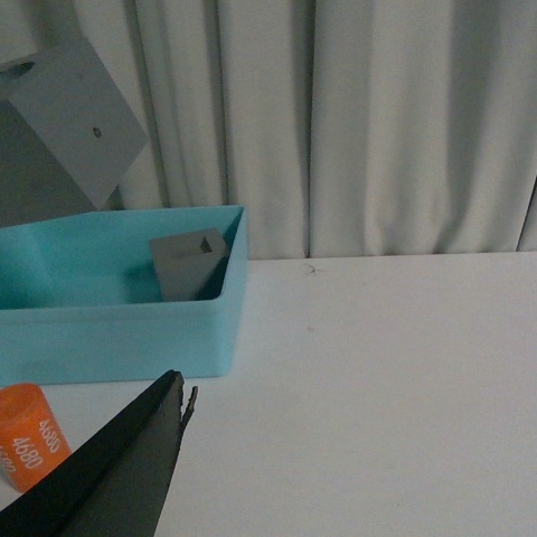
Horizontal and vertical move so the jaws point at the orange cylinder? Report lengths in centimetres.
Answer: Go 22.4 centimeters left and 18.8 centimeters down.
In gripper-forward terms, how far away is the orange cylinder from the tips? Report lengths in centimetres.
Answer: It's 15.0 centimeters.
